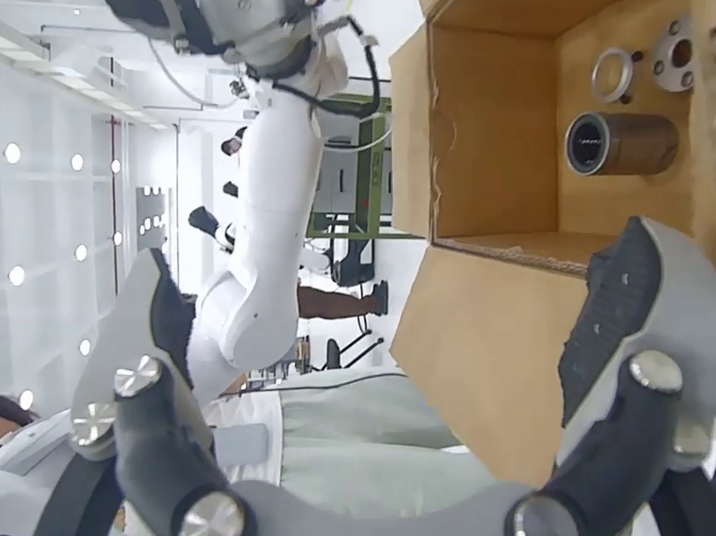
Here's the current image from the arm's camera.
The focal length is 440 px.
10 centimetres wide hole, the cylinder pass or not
yep
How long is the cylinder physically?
about 8.7 centimetres
